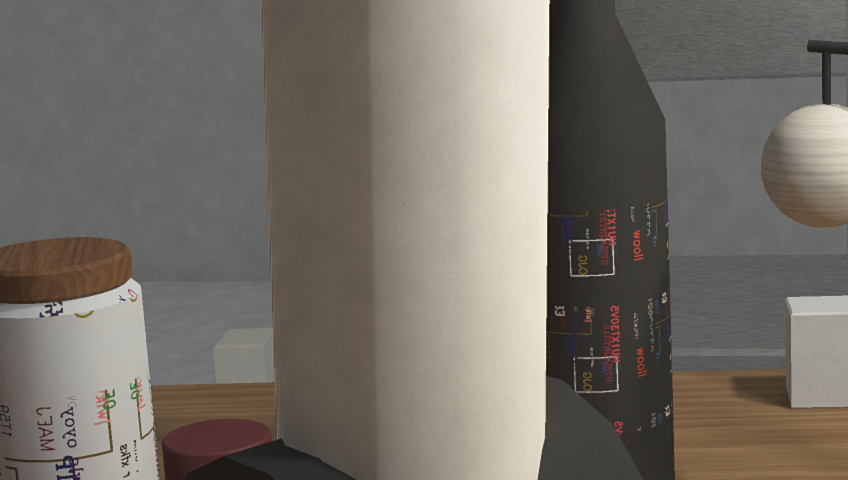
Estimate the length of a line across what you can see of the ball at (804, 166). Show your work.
Physical span: about 5.3 cm
Opposite edges: (804, 107), (804, 224)
Span in the image = 224 - 107 = 117 px
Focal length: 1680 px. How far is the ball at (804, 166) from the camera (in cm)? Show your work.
Distance = focal length * physical span / span in the image = 1680 * 5.3 / 117 = 76.1 cm
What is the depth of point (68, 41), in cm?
403.7
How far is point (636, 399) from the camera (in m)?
0.803
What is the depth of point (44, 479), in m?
0.745
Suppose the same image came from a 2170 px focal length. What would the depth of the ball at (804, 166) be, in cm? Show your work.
Distance = focal length * physical span / span in the image = 2170 * 5.3 / 117 = 98.3 cm
